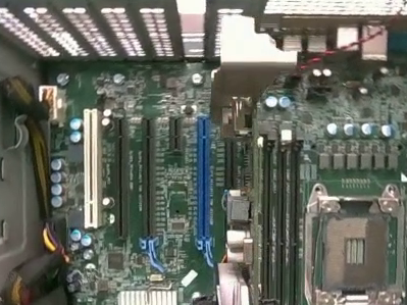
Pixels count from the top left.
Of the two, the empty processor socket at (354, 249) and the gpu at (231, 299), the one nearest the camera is the gpu.
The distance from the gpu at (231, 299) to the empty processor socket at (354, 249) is 19.4 centimetres.
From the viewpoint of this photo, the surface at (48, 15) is 22.0 centimetres away.
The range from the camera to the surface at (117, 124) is 29.6 centimetres.
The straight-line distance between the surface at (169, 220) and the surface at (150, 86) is 10.2 centimetres.
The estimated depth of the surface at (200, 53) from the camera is 29.0 centimetres.
